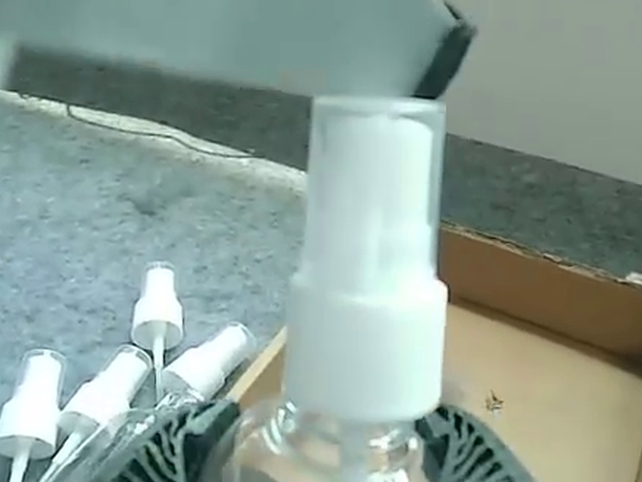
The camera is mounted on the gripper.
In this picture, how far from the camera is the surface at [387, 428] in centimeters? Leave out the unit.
10.0
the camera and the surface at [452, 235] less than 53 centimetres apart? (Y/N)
Y.
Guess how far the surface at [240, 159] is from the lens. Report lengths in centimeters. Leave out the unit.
44.4
